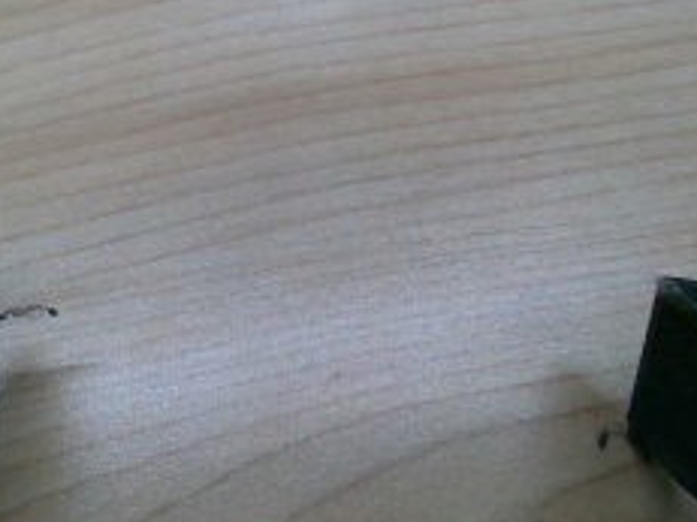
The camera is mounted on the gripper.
Along the viewing direction, how far away is the point at column 420, row 257?
approximately 13.5 centimeters

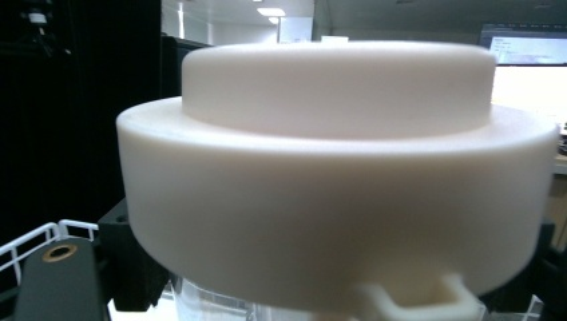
Along the viewing direction, how far away is the point at column 67, row 56?
approximately 104.9 centimeters

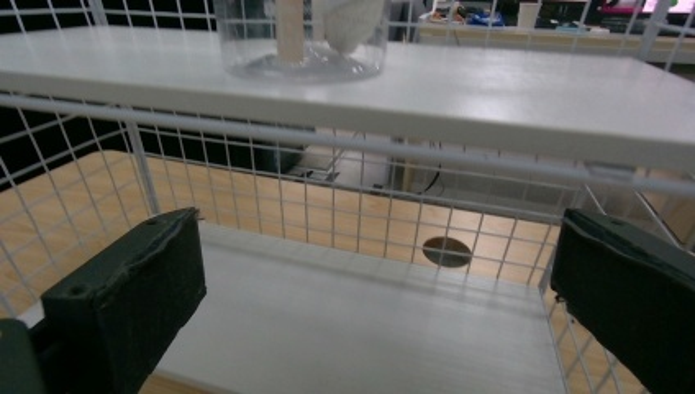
Along the viewing direction, how far away is the point at column 35, row 306?
approximately 30.6 centimeters

